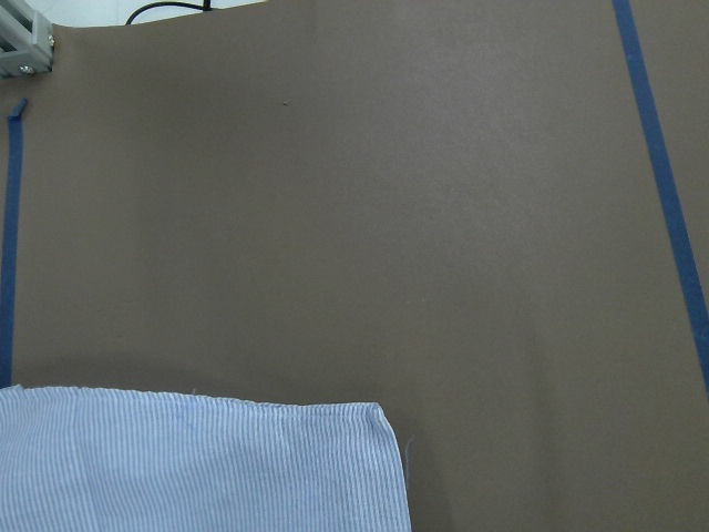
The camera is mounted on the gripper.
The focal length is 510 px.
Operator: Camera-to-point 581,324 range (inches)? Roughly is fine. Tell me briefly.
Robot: The estimated depth of point 581,324 from the camera is 11in.
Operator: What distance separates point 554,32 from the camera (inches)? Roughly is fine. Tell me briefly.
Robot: The camera is separated from point 554,32 by 13in.
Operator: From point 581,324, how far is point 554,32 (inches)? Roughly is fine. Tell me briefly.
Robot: Taking depth into account, point 581,324 and point 554,32 are 7in apart.
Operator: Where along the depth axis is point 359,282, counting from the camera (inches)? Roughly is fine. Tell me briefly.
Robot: In camera coordinates, point 359,282 has a depth of 12in.
